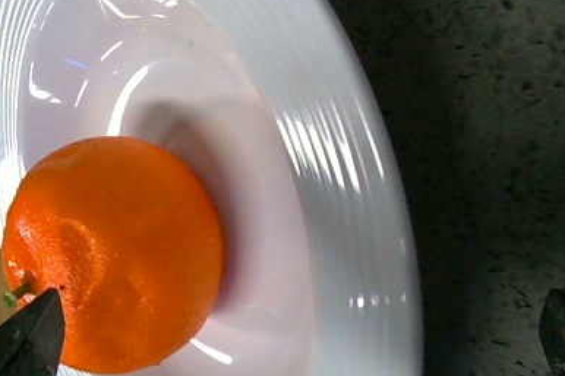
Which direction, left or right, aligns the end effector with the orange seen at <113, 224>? left
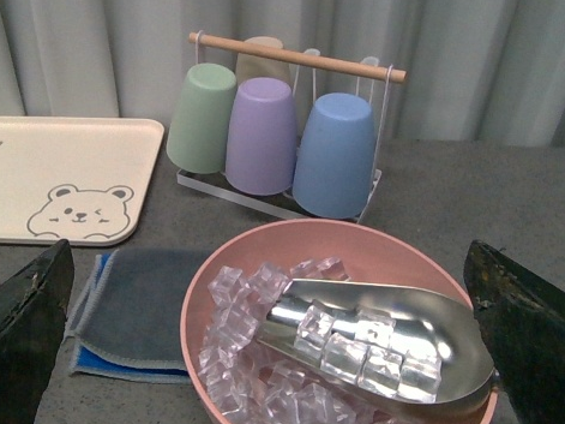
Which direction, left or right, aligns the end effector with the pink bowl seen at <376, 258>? right
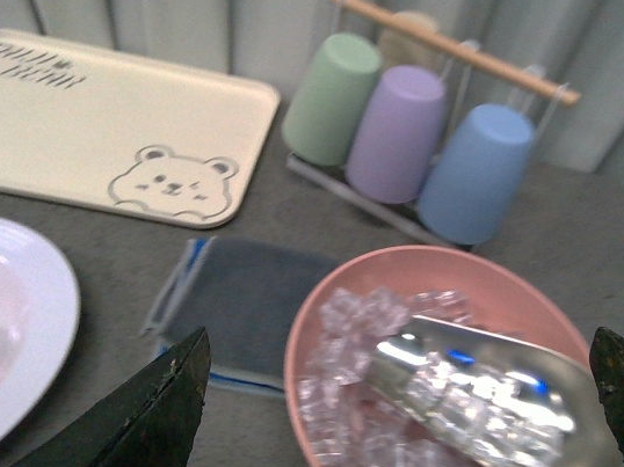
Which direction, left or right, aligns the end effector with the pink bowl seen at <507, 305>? right
